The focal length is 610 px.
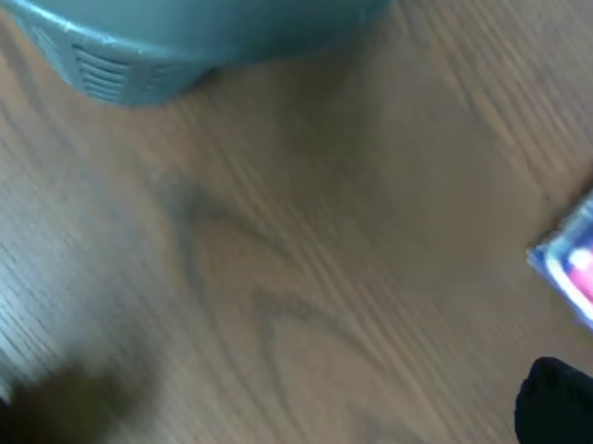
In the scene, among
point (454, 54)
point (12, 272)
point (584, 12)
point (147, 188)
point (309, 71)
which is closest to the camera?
point (12, 272)

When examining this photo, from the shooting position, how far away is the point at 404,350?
443 mm

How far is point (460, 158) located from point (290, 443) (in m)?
0.238

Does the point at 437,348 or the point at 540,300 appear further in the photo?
the point at 540,300

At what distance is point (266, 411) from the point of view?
40.8 centimetres

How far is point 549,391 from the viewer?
0.095 meters

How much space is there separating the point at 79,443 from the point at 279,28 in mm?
319

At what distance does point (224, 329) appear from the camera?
1.316ft

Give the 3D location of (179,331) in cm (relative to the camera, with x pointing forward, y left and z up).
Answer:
(39.1, 7.7, -7.1)

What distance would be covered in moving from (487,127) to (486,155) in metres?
0.022

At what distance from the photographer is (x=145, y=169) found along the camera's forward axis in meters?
0.389

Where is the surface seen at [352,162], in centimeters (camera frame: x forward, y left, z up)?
(43.8, -3.8, 4.3)

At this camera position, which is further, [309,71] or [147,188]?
[309,71]

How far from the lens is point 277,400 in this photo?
41.1cm

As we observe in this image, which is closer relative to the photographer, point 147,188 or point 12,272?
point 12,272

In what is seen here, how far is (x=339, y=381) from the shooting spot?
425 millimetres

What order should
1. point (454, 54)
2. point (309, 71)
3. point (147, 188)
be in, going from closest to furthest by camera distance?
point (147, 188) → point (309, 71) → point (454, 54)

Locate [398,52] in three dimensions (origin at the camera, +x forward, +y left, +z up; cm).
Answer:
(45.6, -7.5, 12.7)

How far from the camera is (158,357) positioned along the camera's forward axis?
386mm

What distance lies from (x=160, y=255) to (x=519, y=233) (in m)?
0.272

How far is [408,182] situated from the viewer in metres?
0.452

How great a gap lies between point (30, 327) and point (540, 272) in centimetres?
36.9

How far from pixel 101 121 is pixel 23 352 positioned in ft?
0.501
